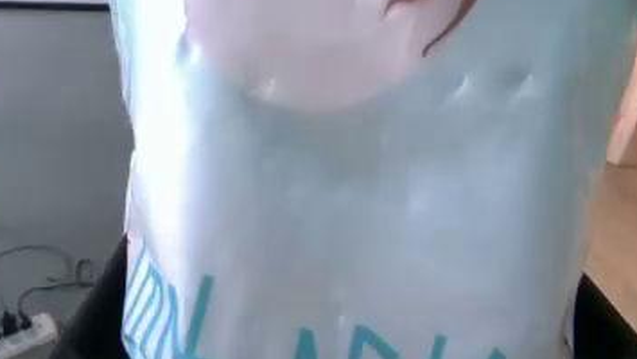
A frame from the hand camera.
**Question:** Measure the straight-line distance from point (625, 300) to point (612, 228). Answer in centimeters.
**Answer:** 10cm

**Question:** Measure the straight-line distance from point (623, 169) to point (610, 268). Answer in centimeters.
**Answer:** 17cm

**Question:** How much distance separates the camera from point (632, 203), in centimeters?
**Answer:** 56cm

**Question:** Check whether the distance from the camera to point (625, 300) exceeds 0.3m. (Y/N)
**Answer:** Y

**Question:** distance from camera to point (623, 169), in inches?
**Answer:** 24in

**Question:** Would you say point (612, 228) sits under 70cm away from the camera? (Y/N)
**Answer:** Y

